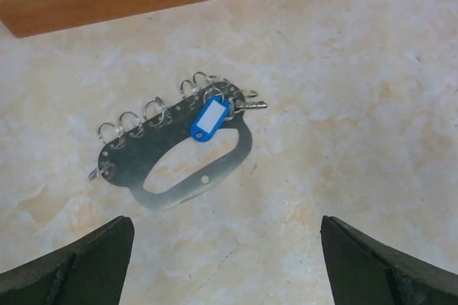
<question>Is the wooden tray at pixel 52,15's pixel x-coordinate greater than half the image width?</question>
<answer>no</answer>
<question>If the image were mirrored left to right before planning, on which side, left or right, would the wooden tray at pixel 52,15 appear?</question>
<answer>right</answer>
